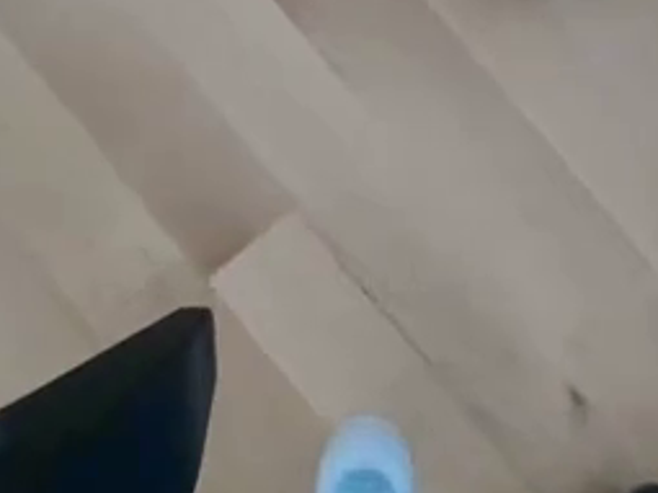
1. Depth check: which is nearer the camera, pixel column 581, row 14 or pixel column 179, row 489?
pixel column 179, row 489
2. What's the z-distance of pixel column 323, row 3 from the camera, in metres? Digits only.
0.340
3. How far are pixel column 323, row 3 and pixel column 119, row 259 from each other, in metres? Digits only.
0.133
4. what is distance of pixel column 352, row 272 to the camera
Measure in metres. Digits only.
0.338
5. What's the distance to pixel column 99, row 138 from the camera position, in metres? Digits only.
0.345
